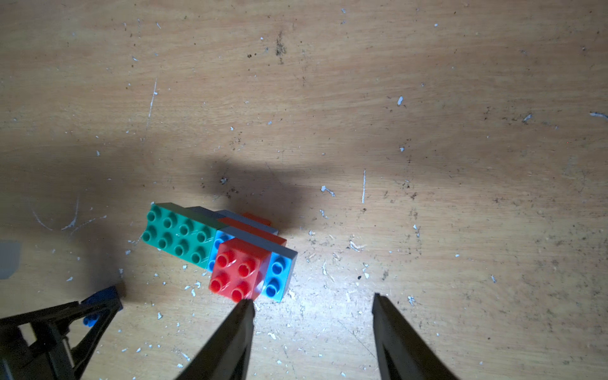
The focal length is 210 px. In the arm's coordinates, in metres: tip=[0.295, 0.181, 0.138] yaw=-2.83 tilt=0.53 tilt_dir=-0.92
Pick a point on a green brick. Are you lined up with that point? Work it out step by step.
Green brick: pixel (180, 231)
Going straight down, the gripper lands at: (332, 245)
Error right in the image ≈ -0.111 m
Error up in the image ≈ 0.022 m
Image right, in the arm's axes = (cos(yaw), sin(yaw)) = (cos(-2.83), sin(-2.83)) = (-0.952, -0.307)
Image up, in the arm's axes = (-sin(yaw), cos(yaw)) = (0.307, -0.952)
Move = error right × image right + error up × image up = -0.111 × (-0.952, -0.307) + 0.022 × (0.307, -0.952) = (0.112, 0.013) m
Goal = tip + move = (0.295, 0.181) + (0.112, 0.013) = (0.407, 0.194) m
Length of the move = √(0.112² + 0.013²) = 0.113 m
Lined up (within 0.02 m)? 0.113 ≥ 0.02, so no
